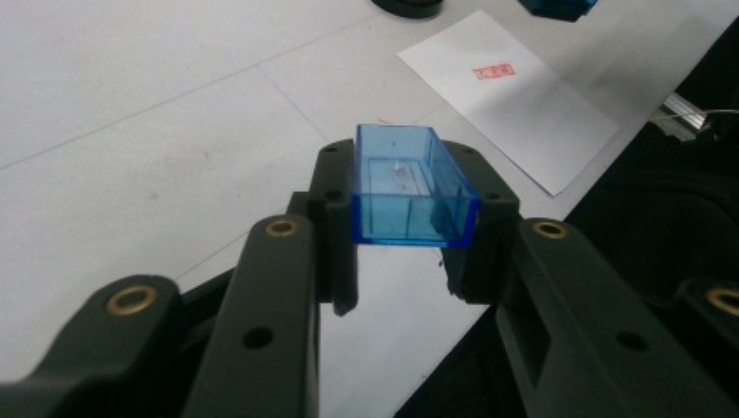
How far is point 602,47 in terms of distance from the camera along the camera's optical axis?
13.33 inches

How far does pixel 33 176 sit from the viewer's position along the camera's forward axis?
17.5cm

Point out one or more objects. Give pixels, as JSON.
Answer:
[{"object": "clear blue cap", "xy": [410, 185]}]

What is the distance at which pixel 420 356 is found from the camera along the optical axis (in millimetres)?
177

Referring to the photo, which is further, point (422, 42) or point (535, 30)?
point (535, 30)

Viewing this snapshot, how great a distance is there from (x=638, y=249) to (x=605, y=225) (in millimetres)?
25

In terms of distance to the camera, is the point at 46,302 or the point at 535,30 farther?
the point at 535,30

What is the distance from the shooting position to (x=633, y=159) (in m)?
0.304

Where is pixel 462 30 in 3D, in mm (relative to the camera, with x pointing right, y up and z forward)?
(75, 145, 304)

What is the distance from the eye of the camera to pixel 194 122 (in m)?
0.209

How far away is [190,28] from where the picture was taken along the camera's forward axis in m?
0.242

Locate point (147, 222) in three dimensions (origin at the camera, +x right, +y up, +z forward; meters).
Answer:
(-0.105, -0.006, 0.177)

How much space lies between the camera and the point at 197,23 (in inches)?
9.65

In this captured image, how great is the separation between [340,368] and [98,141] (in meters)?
0.165

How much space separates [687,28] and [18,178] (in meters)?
0.572

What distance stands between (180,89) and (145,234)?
9.1 centimetres

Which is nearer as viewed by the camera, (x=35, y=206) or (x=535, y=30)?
(x=35, y=206)

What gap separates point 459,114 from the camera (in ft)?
0.849
